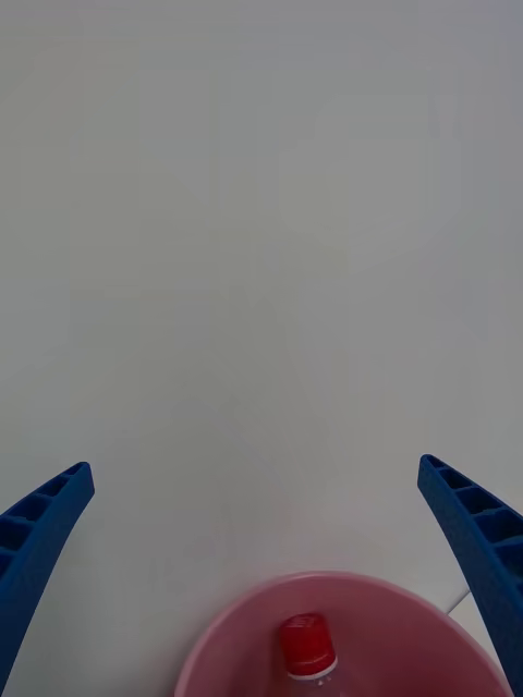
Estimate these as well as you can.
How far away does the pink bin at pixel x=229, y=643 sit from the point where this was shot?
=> 24.4 cm
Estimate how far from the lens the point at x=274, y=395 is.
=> 24.8 cm
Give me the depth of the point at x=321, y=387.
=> 27.0 cm
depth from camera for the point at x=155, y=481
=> 21.5 cm
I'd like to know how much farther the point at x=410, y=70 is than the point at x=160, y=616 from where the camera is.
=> 5.2 cm
